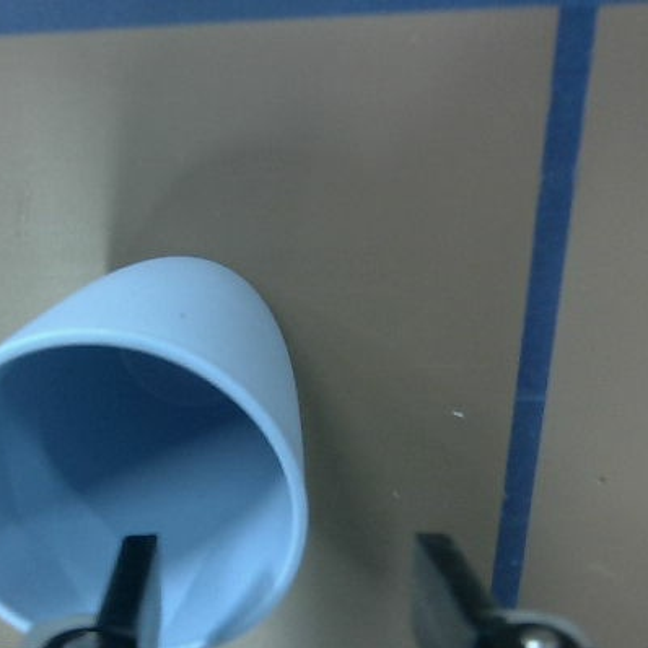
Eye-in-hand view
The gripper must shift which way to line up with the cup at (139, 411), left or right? Left.
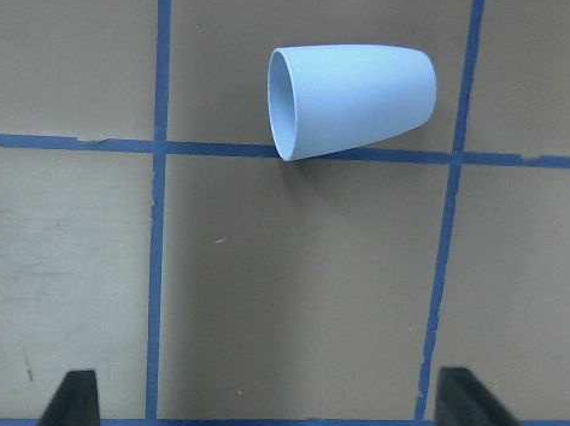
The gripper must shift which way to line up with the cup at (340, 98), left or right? Right.
